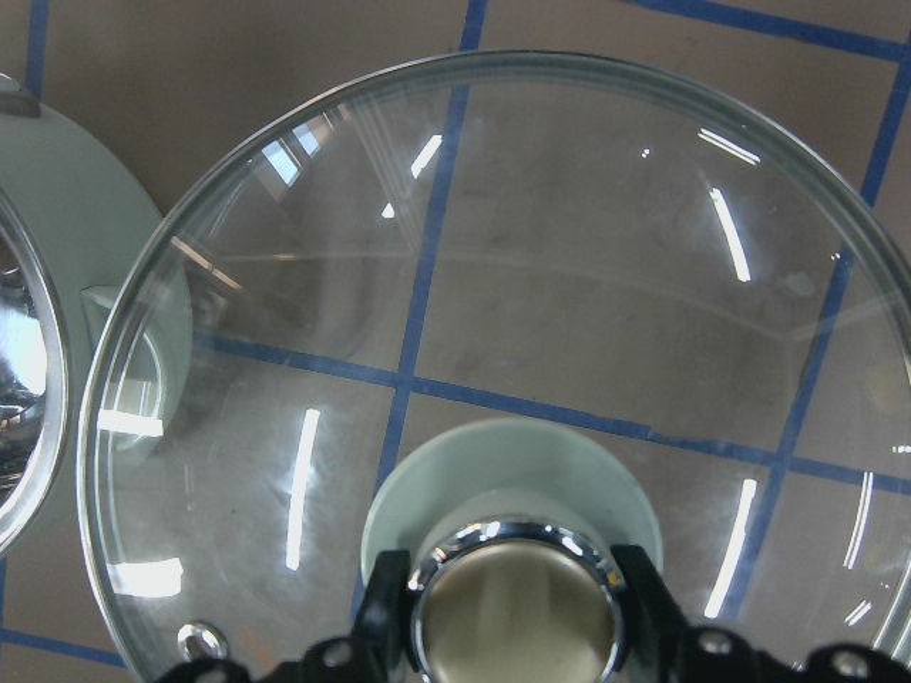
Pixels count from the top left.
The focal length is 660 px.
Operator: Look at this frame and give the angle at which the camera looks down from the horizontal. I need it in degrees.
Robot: 78
